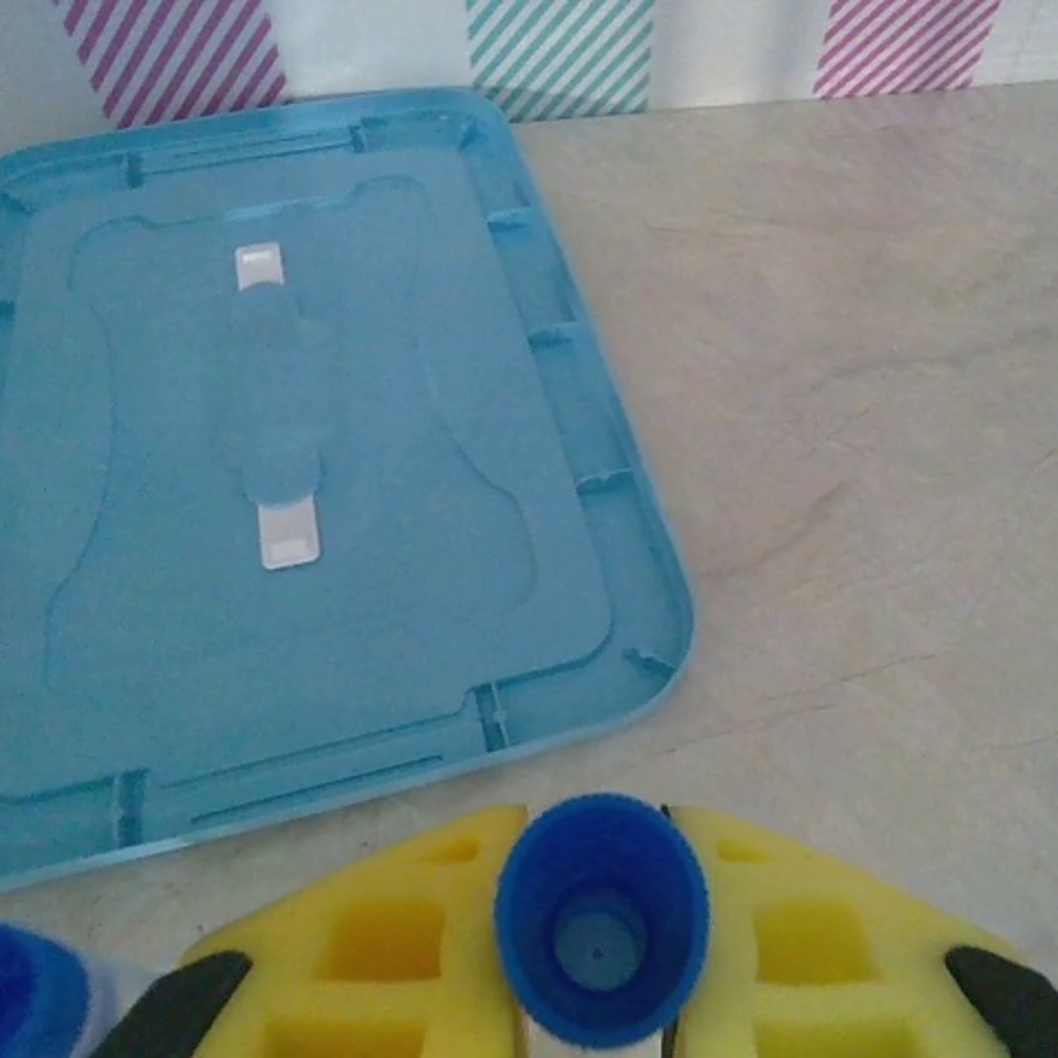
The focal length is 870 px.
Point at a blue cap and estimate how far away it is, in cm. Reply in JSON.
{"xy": [602, 893], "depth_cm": 7.6}
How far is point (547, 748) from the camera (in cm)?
25.4
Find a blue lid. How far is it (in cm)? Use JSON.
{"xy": [241, 347], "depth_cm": 34.1}
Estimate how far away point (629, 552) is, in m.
0.29
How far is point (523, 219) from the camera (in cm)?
38.2
